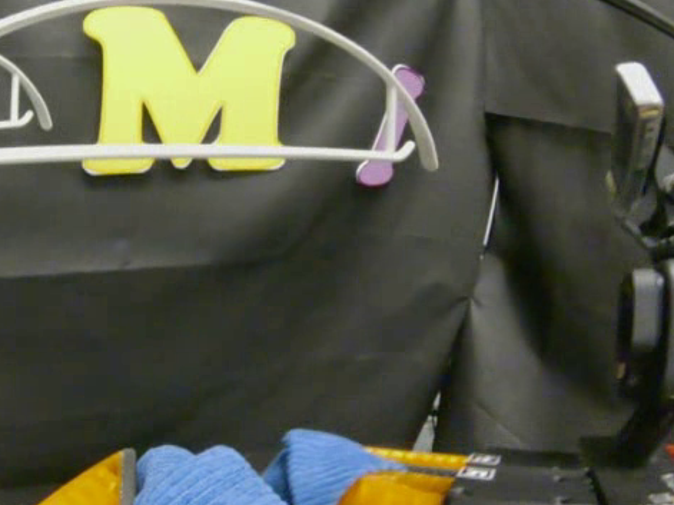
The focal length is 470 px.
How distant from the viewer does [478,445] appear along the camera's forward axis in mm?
998

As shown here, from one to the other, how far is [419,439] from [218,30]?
1.264 meters

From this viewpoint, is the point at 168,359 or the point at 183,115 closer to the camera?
the point at 183,115

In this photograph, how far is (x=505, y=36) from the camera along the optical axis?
0.819 meters

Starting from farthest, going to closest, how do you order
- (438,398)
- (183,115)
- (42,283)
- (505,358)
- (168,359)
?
(438,398), (505,358), (168,359), (183,115), (42,283)

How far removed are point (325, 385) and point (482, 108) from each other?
74.9cm

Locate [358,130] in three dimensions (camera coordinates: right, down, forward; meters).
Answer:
(0.050, -0.240, 0.794)

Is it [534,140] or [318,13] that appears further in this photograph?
[534,140]

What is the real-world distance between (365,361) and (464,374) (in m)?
0.279

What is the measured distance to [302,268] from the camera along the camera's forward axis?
836mm

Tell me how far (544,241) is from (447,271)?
24.2cm

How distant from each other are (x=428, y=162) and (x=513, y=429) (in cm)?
90.4

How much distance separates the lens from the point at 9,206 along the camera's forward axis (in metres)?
0.499

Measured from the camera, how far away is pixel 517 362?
3.271ft

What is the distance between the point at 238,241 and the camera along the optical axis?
74.2 cm

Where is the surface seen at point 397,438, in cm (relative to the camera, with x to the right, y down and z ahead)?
(20.7, 56.5, 118.1)

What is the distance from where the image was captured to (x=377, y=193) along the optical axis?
0.883 meters

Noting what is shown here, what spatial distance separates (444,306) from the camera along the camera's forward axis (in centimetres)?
106.3

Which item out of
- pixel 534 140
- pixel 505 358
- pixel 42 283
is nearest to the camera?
pixel 42 283

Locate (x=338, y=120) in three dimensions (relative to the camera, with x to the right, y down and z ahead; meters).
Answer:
(0.015, -0.254, 0.770)

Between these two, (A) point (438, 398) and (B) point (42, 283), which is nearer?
(B) point (42, 283)

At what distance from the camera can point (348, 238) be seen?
2.867ft

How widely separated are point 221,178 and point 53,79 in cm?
31.0
